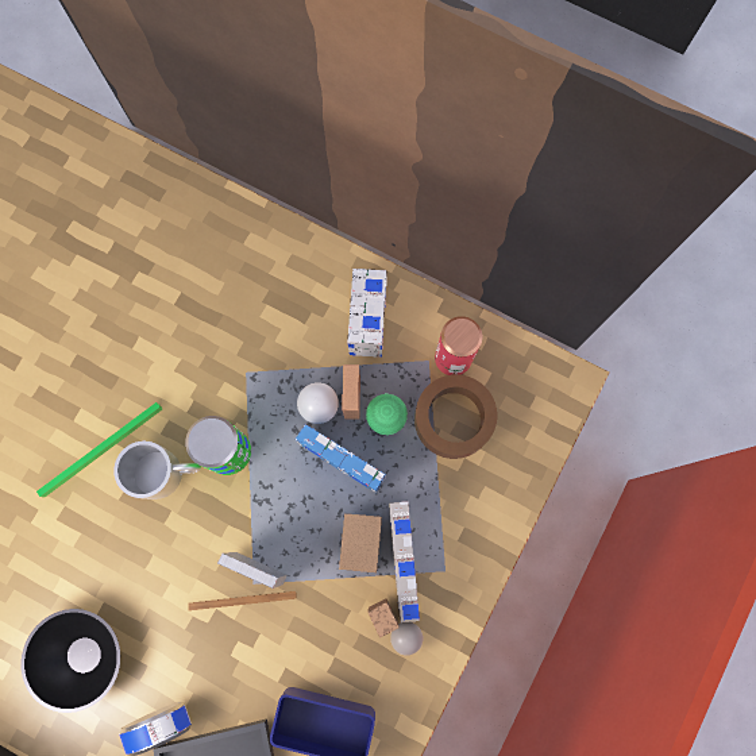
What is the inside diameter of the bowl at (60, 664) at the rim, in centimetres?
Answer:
11.8
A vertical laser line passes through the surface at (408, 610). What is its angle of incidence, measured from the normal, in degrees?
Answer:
0
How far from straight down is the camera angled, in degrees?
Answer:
11
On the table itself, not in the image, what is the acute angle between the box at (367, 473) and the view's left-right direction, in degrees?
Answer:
32
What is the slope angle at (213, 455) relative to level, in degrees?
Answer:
1
